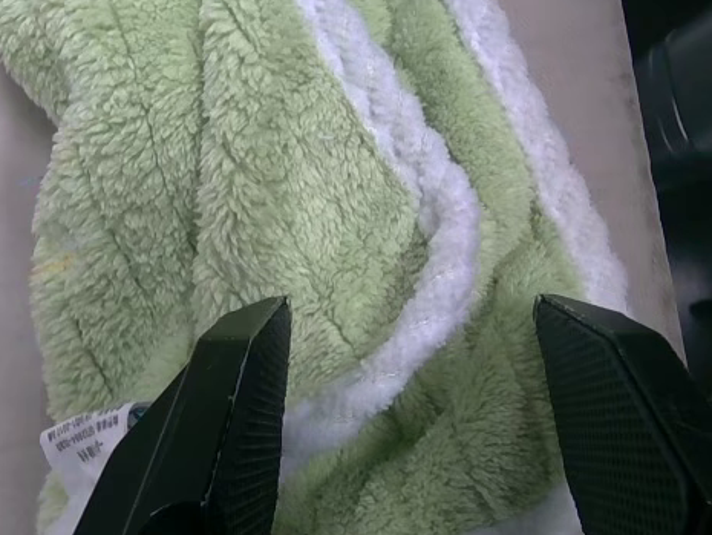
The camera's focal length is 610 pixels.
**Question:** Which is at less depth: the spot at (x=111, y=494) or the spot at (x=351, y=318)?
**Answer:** spot at (x=111, y=494)

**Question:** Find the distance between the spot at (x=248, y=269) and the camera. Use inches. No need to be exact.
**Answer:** 4

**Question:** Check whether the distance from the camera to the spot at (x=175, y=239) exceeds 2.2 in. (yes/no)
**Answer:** Yes.

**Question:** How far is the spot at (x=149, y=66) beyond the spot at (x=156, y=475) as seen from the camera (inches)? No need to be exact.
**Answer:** 2

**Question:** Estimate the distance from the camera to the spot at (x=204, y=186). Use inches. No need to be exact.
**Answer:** 4

